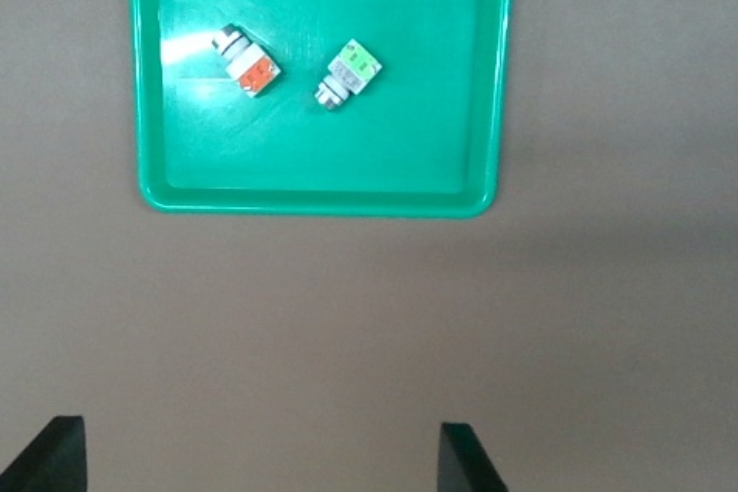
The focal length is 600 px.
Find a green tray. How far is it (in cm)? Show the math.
Location: (410, 147)
Opposite edges: (136, 73), (503, 73)
Span in pixels = 503 - 136 = 367 px
Real span: about 33.4 cm
Depth = focal length * real span / span in pixels = 600 * 33.4 / 367 = 54.6 cm
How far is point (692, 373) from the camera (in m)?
0.61
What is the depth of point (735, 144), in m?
0.56
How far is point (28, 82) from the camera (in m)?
0.58
